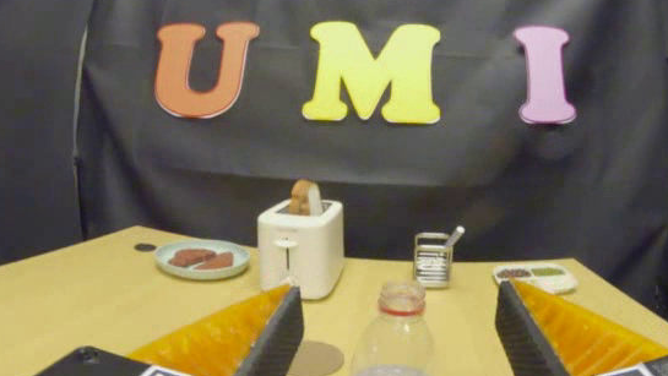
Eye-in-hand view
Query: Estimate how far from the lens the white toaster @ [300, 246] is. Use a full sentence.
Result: The white toaster @ [300, 246] has a depth from the camera of 0.638 m.
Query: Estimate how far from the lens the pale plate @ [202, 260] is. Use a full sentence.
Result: The pale plate @ [202, 260] has a depth from the camera of 0.771 m.
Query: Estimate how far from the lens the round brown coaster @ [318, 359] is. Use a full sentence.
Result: The round brown coaster @ [318, 359] has a depth from the camera of 0.467 m.
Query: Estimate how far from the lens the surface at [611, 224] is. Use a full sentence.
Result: The surface at [611, 224] has a depth from the camera of 0.876 m.
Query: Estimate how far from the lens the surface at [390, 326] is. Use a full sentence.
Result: The surface at [390, 326] has a depth from the camera of 0.258 m.
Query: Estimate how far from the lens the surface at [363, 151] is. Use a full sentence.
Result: The surface at [363, 151] has a depth from the camera of 0.972 m.
